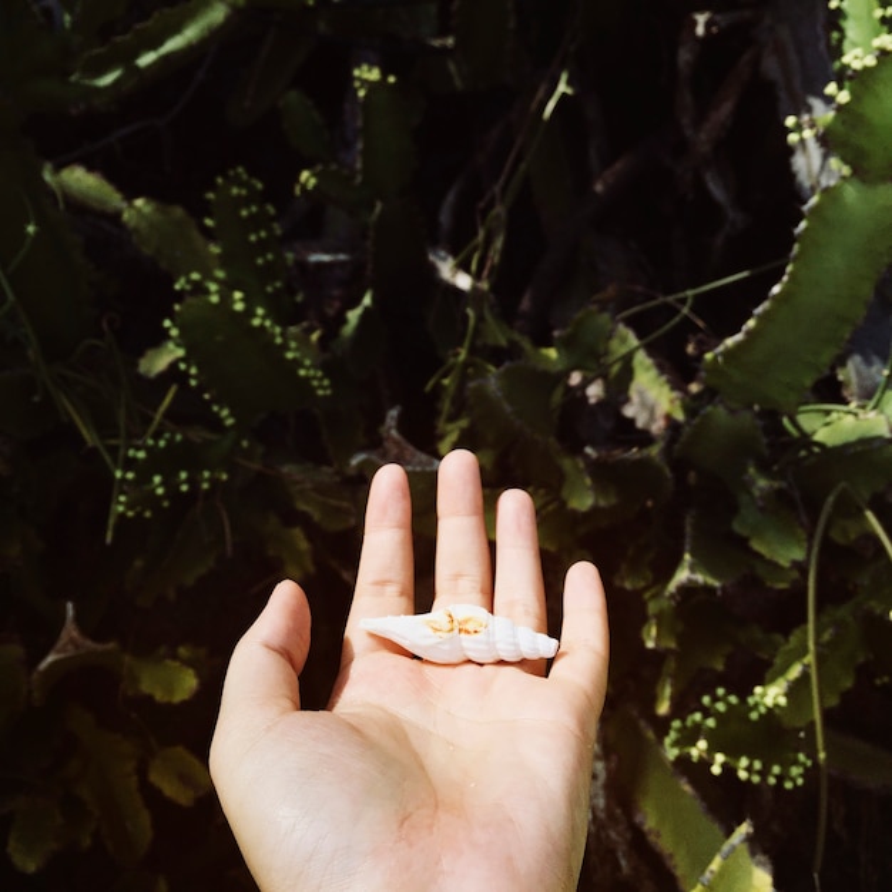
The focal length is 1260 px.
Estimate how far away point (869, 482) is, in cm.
60.5
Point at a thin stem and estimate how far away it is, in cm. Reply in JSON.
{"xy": [815, 683], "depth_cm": 55.9}
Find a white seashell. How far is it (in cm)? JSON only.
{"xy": [462, 636], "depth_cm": 54.7}
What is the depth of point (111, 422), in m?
0.702
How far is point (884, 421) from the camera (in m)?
0.612
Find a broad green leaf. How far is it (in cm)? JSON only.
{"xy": [676, 814], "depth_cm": 60.6}
